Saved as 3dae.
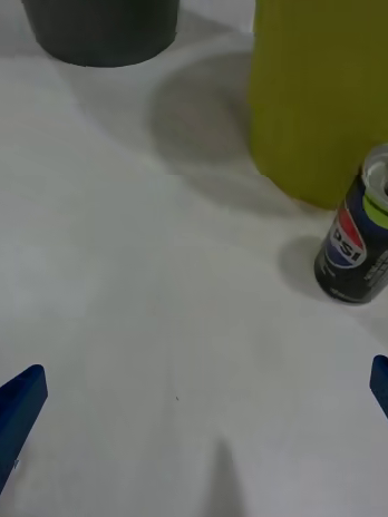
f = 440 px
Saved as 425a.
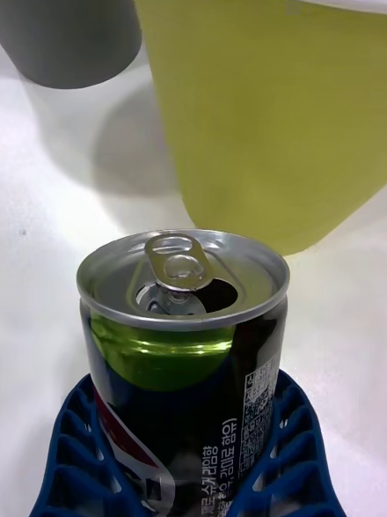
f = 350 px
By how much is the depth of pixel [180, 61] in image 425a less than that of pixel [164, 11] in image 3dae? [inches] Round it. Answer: 11
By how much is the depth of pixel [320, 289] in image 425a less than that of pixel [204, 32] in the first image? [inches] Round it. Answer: 8
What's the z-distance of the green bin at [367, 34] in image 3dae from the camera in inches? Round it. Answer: 9
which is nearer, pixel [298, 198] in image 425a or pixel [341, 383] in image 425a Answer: pixel [298, 198] in image 425a
